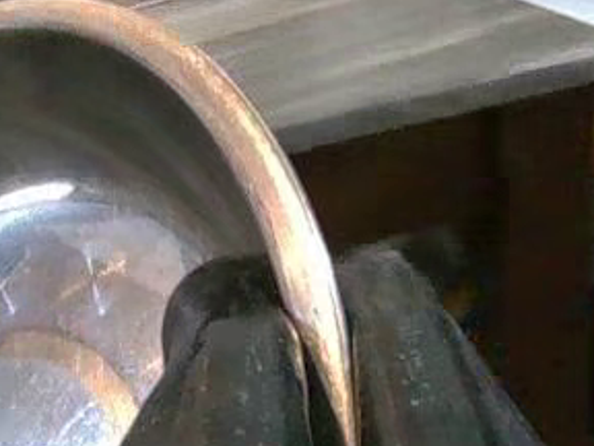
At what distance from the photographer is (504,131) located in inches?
17.79

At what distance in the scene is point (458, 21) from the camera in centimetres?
52.8

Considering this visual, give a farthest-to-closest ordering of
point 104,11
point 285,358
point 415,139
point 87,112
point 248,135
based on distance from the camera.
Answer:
point 415,139 → point 87,112 → point 104,11 → point 248,135 → point 285,358

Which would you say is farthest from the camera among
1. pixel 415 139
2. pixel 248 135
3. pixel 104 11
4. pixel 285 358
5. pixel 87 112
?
pixel 415 139

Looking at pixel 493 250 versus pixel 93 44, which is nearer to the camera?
pixel 93 44

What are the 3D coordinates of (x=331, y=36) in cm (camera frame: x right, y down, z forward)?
(2.1, -11.8, 54.1)

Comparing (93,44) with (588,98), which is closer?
(93,44)

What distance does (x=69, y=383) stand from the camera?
0.15 meters

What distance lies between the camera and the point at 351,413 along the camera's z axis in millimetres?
74

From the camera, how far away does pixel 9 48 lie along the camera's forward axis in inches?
5.06

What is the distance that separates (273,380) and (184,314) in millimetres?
22

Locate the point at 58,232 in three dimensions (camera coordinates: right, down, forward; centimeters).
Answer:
(-4.6, 0.2, 16.1)

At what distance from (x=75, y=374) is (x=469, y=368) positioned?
95mm

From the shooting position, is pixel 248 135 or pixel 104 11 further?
pixel 104 11

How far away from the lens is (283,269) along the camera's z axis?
83mm

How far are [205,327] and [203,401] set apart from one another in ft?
0.04

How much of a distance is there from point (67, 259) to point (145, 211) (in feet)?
0.07

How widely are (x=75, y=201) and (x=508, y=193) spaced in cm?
35.7

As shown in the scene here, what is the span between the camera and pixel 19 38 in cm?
12.4

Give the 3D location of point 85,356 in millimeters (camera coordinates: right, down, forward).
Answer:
(-39, 24, 150)

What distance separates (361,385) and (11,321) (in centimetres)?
10.9

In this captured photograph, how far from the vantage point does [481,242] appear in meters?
0.52

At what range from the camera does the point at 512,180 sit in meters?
0.47
